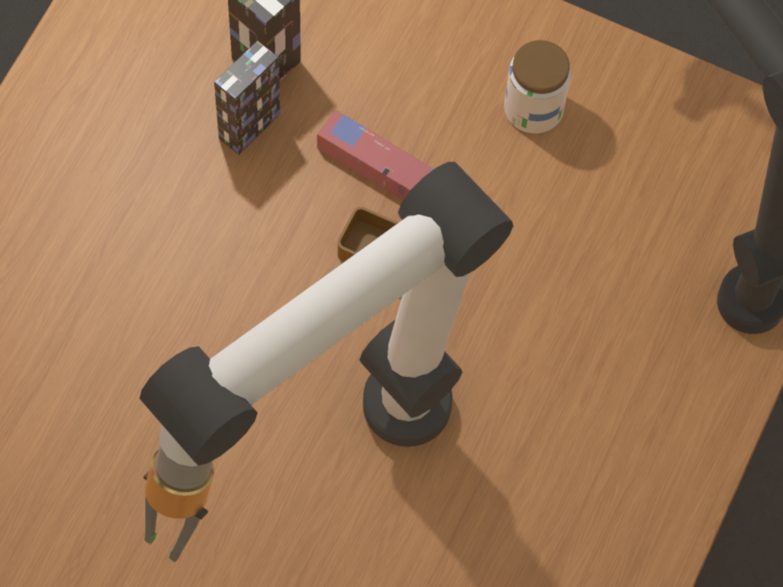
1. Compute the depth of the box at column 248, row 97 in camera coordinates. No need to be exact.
3.2 m
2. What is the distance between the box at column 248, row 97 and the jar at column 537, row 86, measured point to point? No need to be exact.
0.4 m
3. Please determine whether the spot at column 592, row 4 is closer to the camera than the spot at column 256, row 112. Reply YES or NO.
NO
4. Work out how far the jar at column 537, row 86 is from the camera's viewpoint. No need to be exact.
3.2 m
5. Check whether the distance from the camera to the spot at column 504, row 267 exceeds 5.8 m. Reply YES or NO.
NO
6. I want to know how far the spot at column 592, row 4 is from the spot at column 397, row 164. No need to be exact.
1.1 m
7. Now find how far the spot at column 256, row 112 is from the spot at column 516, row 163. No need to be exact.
0.4 m
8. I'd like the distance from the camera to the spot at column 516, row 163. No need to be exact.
3.3 m
